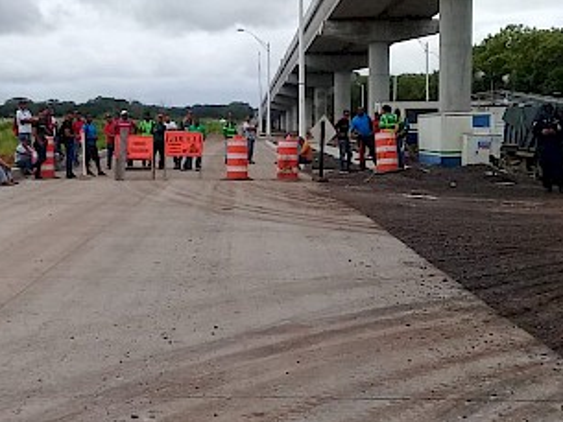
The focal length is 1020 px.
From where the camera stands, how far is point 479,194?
69.7ft

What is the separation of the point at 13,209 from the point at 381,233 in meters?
6.84

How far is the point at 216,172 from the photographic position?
101 ft

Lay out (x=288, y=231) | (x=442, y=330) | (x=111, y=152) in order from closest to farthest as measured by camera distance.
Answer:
(x=442, y=330)
(x=288, y=231)
(x=111, y=152)

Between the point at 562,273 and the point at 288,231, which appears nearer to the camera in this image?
the point at 562,273

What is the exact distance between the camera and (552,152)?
2129cm

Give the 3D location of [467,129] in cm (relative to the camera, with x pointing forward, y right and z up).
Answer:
(3350, 604, 264)

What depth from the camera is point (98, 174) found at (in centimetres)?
2806

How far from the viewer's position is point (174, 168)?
32.1m

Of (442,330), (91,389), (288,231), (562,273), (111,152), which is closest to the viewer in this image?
(91,389)

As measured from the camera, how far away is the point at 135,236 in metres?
13.9

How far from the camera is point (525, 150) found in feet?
94.6

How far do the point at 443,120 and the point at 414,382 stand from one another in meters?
28.1

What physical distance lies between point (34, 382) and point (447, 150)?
93.7 ft

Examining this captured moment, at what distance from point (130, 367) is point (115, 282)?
3.37 metres

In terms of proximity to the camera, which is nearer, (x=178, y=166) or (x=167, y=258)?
(x=167, y=258)

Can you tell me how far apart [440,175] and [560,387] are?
21195 mm

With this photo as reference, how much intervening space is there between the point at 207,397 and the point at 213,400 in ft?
0.28

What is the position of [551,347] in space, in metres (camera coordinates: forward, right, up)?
(7.80, 2.02, -1.03)

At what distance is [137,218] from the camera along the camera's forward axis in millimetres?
16252

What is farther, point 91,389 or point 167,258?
point 167,258

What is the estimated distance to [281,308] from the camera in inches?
359

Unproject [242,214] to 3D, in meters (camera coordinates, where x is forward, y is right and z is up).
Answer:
(16.86, -0.64, -0.06)
